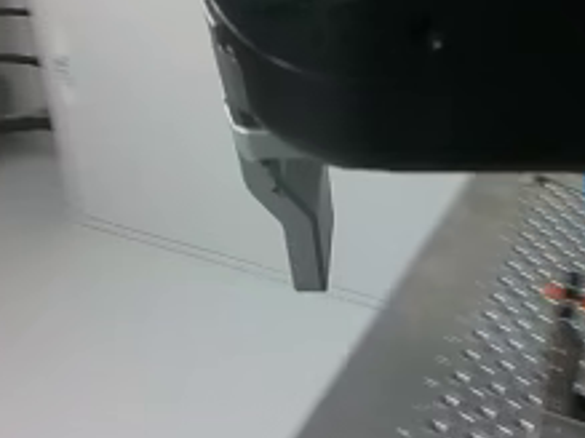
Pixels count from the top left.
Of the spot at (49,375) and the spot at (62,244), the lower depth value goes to the spot at (49,375).
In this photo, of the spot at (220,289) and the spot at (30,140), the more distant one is the spot at (30,140).
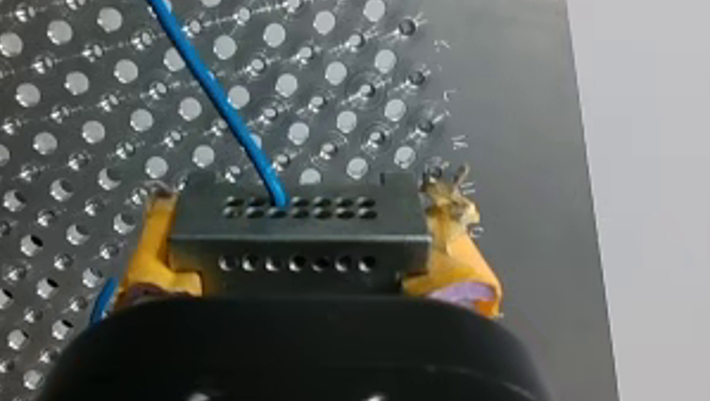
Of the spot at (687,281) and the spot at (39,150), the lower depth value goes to the spot at (39,150).
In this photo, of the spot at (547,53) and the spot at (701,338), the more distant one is the spot at (701,338).
